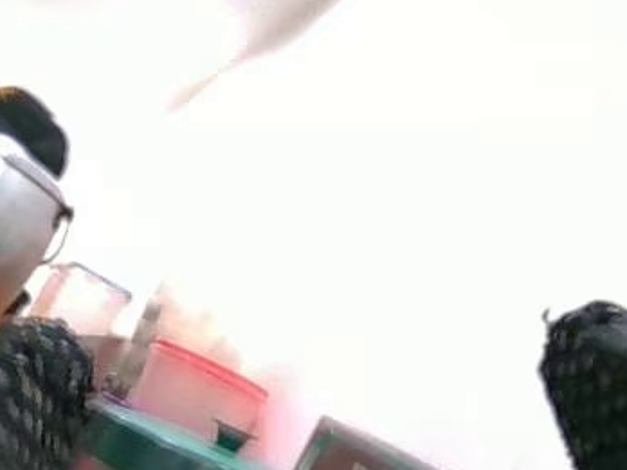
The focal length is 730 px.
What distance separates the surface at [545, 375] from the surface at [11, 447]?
approximately 2.7 inches
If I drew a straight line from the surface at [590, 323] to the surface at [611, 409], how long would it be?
approximately 0.5 inches
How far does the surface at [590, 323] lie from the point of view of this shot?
approximately 3.6 inches
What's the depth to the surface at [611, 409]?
approximately 3.3 inches
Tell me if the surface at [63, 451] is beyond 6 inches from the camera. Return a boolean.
false
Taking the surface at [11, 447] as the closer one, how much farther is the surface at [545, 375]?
approximately 1.2 inches
